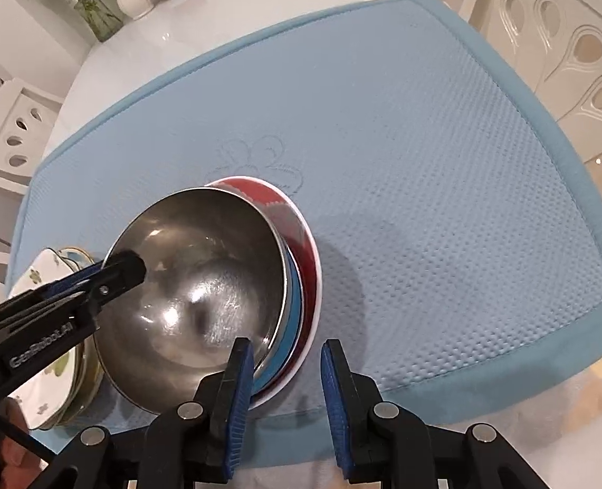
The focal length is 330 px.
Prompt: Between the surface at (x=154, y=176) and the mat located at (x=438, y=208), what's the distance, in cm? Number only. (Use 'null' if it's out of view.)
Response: 28.6

